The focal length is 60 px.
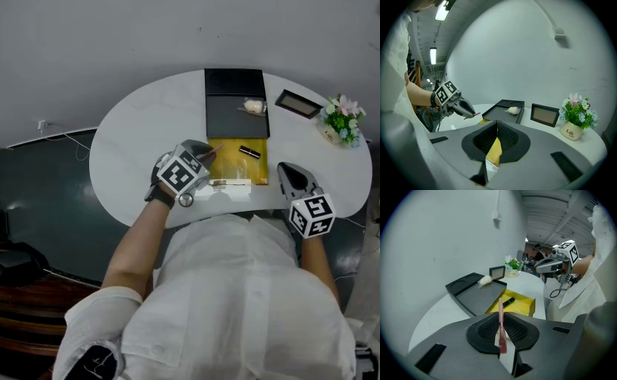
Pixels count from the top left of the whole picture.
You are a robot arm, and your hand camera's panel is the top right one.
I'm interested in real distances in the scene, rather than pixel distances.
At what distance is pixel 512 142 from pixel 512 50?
1.855ft

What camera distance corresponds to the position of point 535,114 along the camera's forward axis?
28.4 centimetres

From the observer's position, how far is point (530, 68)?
0.374m

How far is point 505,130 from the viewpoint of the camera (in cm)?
7.7

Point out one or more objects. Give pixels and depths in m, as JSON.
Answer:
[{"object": "pink stick", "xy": [474, 115], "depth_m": 0.242}]

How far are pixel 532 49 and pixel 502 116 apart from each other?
51.4cm

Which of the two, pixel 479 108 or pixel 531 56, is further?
pixel 479 108

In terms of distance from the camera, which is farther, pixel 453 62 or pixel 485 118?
pixel 453 62

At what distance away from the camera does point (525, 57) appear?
36.6 cm

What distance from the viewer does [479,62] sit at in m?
0.653

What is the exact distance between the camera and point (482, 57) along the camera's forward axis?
594mm

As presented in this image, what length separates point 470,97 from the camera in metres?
1.030

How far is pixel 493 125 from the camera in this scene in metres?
0.092

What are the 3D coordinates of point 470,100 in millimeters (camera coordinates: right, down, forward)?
(-572, 143, 1070)

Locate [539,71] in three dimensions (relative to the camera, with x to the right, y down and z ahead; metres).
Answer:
(0.301, -0.167, 0.342)

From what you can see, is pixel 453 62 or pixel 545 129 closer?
pixel 545 129

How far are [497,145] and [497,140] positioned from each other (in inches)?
1.06

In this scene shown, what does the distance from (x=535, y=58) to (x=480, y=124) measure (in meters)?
0.501
